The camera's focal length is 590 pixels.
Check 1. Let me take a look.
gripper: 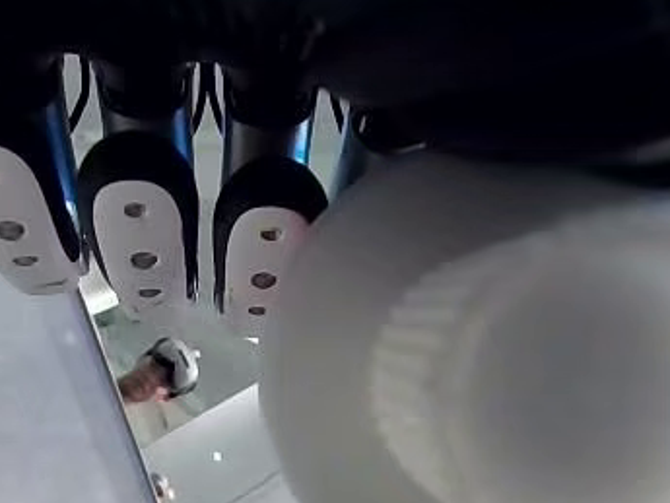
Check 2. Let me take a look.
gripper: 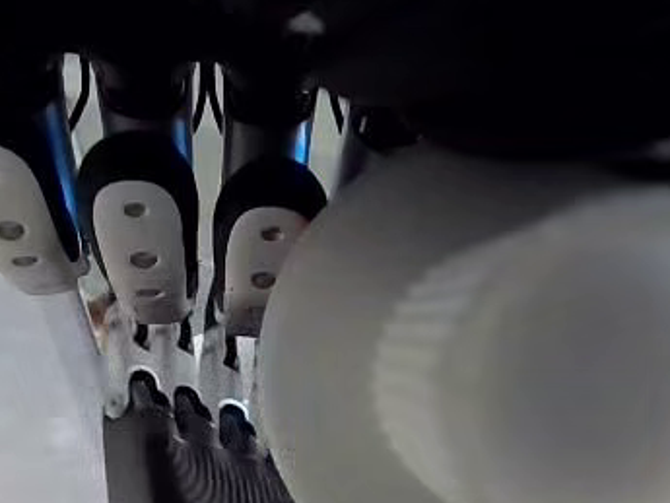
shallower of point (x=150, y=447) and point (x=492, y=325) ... Point (x=492, y=325)
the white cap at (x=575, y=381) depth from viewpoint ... 66 mm
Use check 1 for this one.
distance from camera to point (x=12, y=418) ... 500 mm
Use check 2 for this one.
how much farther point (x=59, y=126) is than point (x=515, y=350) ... 22 mm
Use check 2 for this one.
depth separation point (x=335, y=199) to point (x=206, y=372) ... 76 mm
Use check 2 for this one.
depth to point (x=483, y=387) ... 70 mm
